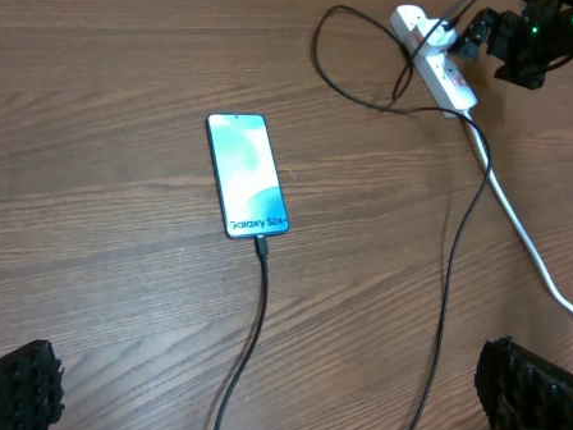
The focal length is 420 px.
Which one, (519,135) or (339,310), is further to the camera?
(519,135)

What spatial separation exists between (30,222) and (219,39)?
340 millimetres

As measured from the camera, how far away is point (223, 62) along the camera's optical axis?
21.52 inches

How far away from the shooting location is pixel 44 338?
354 mm

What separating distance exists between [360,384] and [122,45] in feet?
1.587

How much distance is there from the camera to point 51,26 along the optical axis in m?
0.470

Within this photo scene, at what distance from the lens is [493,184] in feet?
2.149

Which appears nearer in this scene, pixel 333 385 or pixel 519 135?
pixel 333 385

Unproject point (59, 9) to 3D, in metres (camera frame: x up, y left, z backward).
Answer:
(0.248, 0.274, -0.483)

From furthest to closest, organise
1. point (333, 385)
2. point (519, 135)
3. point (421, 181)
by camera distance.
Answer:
point (519, 135) → point (421, 181) → point (333, 385)

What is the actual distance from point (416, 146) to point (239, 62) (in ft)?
0.929

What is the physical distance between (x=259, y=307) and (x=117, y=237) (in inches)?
6.45

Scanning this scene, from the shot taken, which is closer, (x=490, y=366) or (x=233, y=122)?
(x=490, y=366)

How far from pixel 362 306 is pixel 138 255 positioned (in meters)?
0.259

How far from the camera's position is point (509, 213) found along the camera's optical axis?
2.102ft

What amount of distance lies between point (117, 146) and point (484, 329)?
1.650ft

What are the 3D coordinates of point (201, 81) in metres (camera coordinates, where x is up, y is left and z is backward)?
(0.170, 0.108, -0.522)

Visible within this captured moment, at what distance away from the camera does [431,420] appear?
18.55 inches

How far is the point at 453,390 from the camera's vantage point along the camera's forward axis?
0.496 meters

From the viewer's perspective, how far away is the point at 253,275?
45.2cm

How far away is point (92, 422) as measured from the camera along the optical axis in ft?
1.133

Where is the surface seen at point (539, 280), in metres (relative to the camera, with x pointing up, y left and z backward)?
(-0.095, -0.364, -0.619)

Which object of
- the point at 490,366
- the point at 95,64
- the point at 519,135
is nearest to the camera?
the point at 490,366
